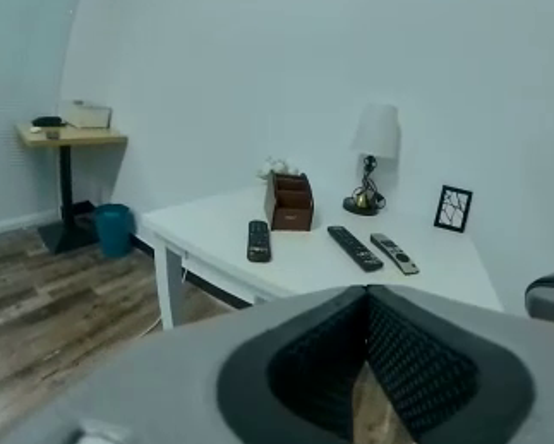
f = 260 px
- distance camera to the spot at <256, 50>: 1020 millimeters
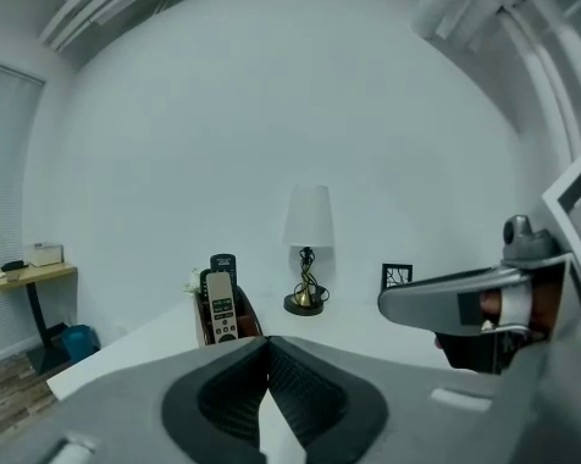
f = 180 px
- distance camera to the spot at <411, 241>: 612 millimeters
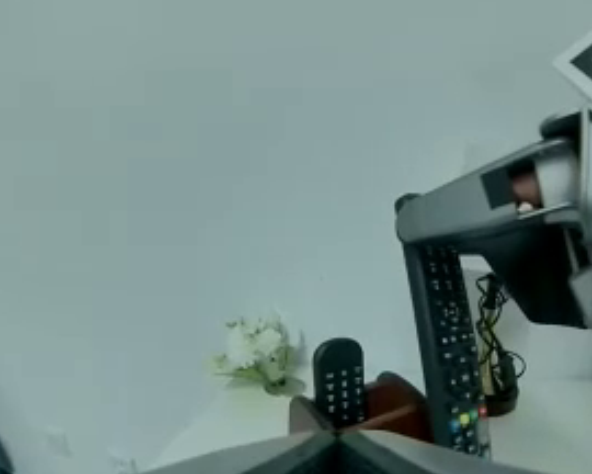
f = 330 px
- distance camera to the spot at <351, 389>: 246 millimeters
